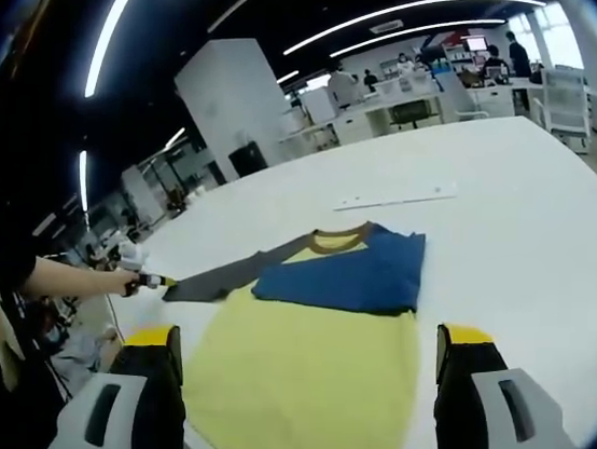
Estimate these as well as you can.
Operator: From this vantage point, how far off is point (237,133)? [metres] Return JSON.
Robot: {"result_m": 2.879}
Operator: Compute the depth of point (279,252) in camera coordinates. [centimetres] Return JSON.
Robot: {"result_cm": 50.5}
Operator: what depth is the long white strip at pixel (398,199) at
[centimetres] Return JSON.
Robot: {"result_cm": 47.2}
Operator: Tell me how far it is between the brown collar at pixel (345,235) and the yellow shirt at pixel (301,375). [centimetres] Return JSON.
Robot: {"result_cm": 27.6}
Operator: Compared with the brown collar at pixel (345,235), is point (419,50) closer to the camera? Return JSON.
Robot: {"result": false}
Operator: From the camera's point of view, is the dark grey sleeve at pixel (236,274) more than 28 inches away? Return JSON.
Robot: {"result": false}
